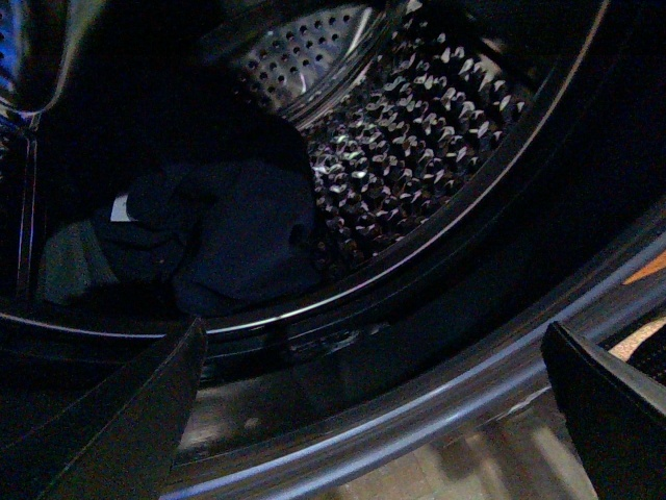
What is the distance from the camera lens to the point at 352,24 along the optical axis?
1.725 ft

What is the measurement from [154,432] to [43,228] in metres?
0.351

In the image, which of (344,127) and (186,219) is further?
(344,127)

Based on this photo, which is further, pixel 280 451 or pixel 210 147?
pixel 210 147

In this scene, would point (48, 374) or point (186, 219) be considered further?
point (186, 219)

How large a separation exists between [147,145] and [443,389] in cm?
28.3

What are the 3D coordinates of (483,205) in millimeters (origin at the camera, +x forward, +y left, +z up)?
(251, -91, 31)

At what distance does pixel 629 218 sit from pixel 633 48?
73 mm

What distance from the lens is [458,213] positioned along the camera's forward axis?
0.868ft

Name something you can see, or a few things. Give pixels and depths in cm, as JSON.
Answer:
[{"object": "clothes", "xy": [234, 240], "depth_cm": 30.0}]

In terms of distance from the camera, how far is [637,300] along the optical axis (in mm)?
197

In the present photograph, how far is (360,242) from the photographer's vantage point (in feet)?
1.476

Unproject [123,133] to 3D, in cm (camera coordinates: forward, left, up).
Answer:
(34.9, 17.7, 10.4)

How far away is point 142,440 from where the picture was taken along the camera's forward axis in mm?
75

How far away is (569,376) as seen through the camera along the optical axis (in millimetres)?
88

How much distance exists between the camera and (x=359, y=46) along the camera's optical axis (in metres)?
0.544

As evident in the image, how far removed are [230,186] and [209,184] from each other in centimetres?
1.6

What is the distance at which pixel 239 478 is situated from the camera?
0.184 m
